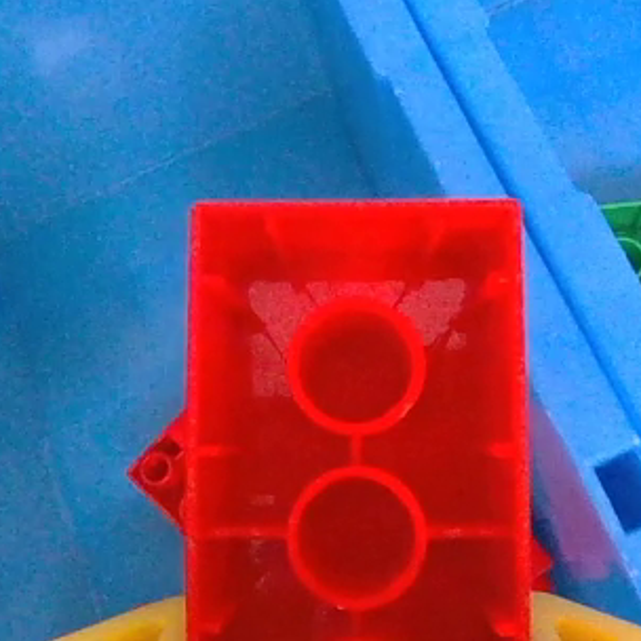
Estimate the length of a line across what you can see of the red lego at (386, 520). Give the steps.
Physical size: about 2.7 cm
Opposite edges: (185, 522), (529, 519)
Size in pixels = sqrt((529 - 185)^2 + (522 - 519)^2) = 344 px
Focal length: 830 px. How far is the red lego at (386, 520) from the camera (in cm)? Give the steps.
Depth = focal length * physical size / size in pixels = 830 * 2.7 / 344 = 6.5 cm
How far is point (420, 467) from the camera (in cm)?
6.7
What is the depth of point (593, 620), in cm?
7.9
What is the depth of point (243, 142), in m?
0.267
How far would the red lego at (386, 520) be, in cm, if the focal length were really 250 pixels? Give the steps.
Depth = focal length * physical size / size in pixels = 250 * 2.7 / 344 = 2.0 cm
